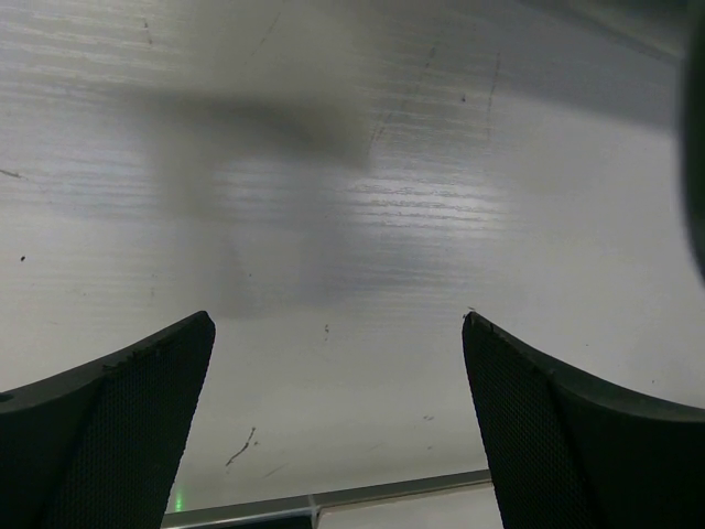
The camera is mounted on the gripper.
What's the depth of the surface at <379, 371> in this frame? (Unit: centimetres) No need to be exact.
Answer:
25 cm
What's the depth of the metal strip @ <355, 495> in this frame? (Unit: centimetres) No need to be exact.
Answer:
33 cm
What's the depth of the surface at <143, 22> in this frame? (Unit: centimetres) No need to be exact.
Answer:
13 cm
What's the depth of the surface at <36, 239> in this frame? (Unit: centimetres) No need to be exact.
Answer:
16 cm
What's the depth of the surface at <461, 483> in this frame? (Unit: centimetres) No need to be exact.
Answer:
36 cm
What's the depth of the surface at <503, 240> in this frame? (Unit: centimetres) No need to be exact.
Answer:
22 cm
